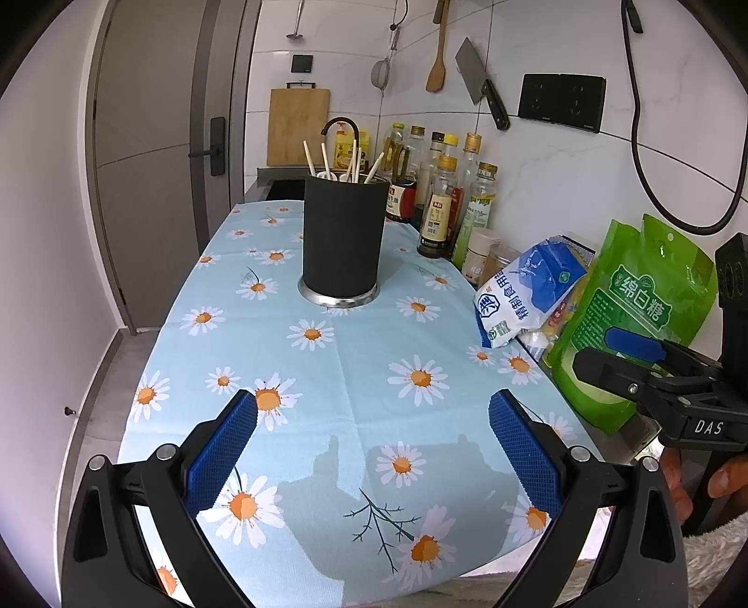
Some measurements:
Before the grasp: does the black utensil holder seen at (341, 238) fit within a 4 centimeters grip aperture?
nope
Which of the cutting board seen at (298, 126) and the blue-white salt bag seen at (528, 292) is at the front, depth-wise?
the blue-white salt bag
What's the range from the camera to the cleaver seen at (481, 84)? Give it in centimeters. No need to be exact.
about 42 centimeters
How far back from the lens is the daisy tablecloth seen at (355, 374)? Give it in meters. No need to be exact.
about 0.29 meters
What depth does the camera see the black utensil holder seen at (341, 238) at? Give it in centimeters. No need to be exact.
about 34 centimeters
